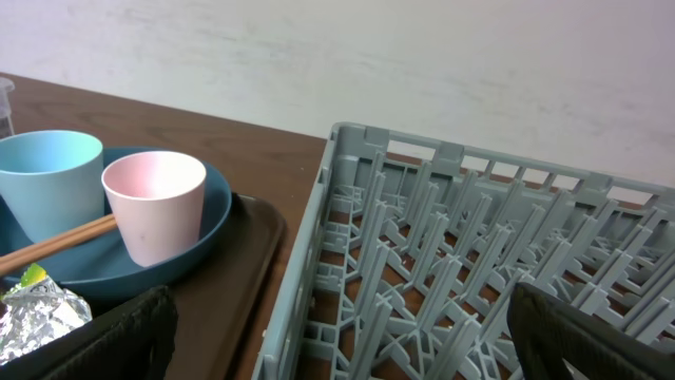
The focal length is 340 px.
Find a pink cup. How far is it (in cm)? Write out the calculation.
Position in the image: (153, 179)
Endpoints: (145, 152), (181, 252)
Apparent span = √((181 − 145)² + (252 − 152)²) = 106 px
Real span ≈ 9.2 cm
Distance = focal length × real span ÷ apparent span = 340 × 9.2 ÷ 106 = 29.5 cm
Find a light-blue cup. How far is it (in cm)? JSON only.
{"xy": [53, 195], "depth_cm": 25.7}
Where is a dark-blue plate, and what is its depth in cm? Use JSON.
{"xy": [95, 269], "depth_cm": 28.3}
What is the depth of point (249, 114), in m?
0.604
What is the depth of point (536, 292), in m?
0.085
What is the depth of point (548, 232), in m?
0.401
